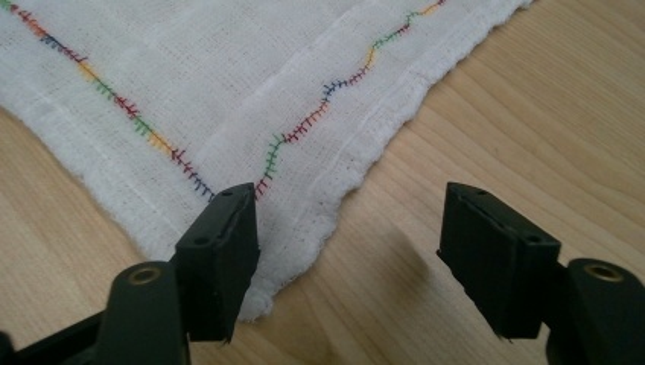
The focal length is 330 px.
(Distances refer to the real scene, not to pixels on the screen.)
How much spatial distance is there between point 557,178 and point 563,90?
5.0 cm

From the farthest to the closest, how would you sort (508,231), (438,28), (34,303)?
(438,28) → (34,303) → (508,231)

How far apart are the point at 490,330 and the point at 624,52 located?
6.63 inches

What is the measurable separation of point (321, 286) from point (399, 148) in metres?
0.061

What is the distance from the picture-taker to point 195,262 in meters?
0.062

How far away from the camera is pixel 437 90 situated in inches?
5.74

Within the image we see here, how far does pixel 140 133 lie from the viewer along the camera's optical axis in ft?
0.391

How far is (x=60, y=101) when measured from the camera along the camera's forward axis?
12.0cm

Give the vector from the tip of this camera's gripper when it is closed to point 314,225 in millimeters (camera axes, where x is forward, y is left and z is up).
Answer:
(1, 11, -8)

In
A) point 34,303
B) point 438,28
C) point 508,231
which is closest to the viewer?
point 508,231

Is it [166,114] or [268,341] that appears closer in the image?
[268,341]

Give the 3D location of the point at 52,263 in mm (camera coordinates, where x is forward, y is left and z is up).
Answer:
(98, 81, -25)

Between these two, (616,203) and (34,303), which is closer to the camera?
(34,303)

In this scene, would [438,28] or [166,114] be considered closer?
[166,114]

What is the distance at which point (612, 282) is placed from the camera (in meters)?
0.058

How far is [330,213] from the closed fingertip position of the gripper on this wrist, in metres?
0.008

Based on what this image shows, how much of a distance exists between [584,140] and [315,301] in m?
0.137

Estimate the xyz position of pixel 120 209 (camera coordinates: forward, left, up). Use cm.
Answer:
(10.8, 6.6, -0.9)

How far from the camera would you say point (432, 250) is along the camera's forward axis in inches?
4.56

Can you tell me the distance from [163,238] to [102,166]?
34 millimetres

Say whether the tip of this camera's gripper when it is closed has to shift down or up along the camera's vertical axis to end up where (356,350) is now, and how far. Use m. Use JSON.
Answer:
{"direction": "down", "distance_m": 0.045}

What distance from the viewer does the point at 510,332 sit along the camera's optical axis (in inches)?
2.69

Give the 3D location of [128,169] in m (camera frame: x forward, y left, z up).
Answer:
(0.113, 0.066, 0.004)

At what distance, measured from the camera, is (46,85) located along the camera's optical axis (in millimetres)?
122

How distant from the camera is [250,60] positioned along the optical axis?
139mm

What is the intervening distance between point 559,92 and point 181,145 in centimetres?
16.9

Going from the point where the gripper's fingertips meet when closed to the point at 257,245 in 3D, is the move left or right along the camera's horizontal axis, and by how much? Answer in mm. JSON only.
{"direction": "left", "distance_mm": 29}
